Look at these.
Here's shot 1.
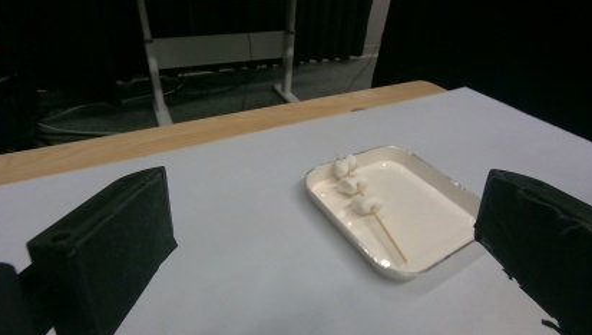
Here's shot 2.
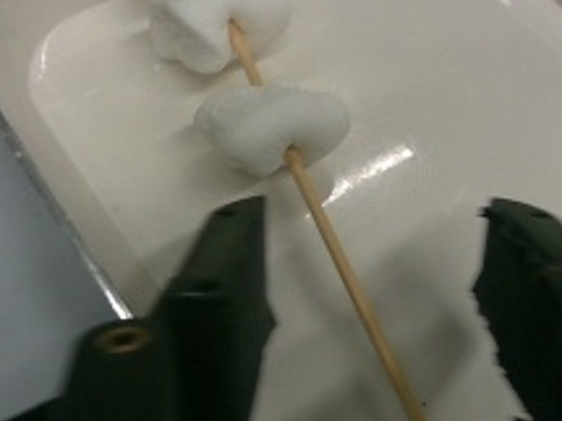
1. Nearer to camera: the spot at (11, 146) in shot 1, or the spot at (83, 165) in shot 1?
The spot at (83, 165) in shot 1
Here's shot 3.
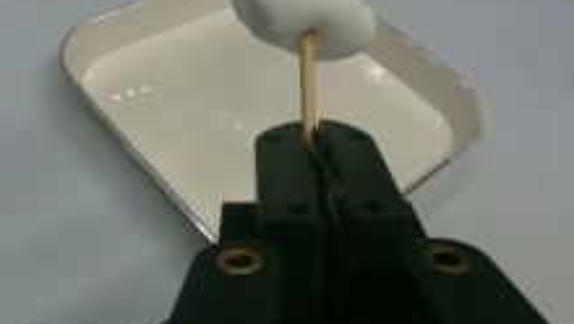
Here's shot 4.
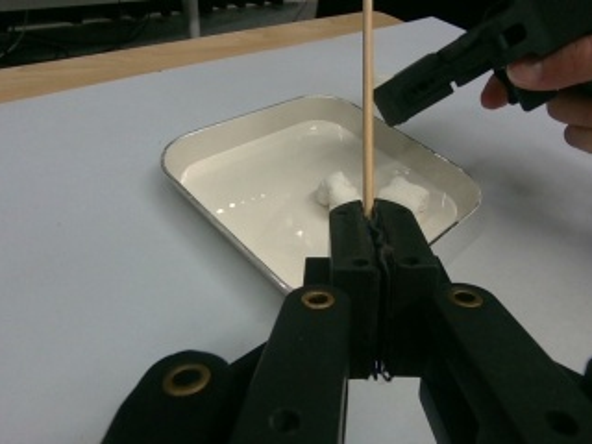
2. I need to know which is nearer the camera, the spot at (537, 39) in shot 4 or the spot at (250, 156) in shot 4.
The spot at (537, 39) in shot 4
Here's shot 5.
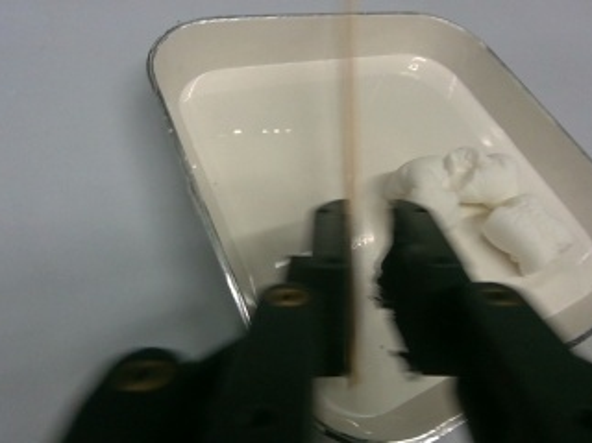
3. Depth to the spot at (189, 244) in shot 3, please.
Approximately 0.211 meters
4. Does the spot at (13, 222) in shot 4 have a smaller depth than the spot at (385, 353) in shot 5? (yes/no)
No
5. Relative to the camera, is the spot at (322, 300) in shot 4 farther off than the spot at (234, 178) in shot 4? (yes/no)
No
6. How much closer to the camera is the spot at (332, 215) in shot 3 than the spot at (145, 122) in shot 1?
1.593 meters
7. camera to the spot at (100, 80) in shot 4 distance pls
Approximately 0.370 meters
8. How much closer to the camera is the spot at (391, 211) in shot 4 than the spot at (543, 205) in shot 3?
0.163 meters
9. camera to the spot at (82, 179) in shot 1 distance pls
Approximately 0.328 meters
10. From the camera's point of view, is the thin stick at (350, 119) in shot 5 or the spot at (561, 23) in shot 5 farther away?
The spot at (561, 23) in shot 5
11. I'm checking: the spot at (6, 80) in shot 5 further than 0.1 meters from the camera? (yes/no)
Yes
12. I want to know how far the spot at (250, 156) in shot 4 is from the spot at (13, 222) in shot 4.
Approximately 0.134 meters
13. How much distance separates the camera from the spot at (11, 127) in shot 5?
Approximately 0.134 meters
